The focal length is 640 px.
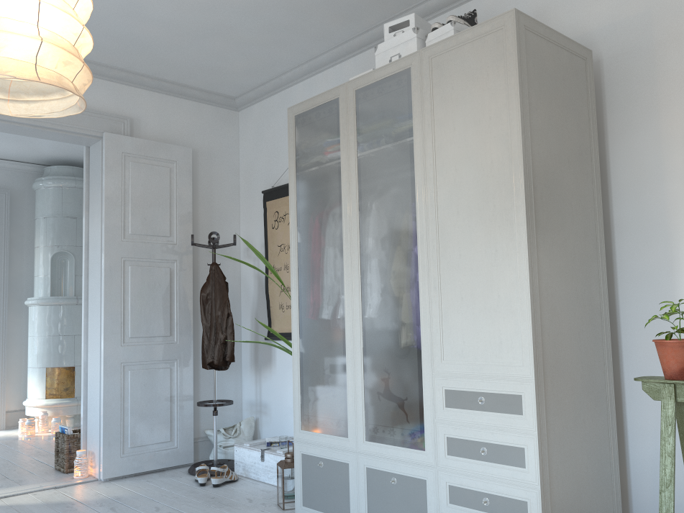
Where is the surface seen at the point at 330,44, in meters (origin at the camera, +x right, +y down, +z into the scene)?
(-0.08, -1.39, 4.20)

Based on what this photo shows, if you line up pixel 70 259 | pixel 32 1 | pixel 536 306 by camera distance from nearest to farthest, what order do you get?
pixel 32 1, pixel 536 306, pixel 70 259

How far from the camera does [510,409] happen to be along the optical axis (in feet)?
7.79

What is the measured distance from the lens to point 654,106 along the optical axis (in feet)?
9.08

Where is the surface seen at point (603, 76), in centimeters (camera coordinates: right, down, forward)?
(120, -83, 294)

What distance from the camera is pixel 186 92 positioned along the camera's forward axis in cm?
487

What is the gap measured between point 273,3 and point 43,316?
4.39 metres

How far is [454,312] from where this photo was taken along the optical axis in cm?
259

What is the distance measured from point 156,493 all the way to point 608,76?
11.1 feet

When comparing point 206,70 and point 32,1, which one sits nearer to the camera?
point 32,1

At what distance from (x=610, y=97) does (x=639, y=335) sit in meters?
1.08

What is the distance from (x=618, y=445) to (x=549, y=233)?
107 centimetres

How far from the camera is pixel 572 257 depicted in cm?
257

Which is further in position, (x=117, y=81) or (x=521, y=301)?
(x=117, y=81)

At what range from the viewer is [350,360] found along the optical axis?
3.03m

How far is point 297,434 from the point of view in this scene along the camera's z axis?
130 inches

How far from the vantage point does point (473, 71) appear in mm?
2579

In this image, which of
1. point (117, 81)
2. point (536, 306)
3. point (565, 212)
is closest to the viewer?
point (536, 306)

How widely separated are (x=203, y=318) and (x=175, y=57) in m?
1.79

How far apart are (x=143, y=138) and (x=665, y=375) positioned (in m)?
3.78

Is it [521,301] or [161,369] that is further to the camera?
[161,369]

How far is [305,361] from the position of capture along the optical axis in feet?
19.2

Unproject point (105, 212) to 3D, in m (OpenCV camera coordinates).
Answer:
(-1.61, -0.30, 4.34)
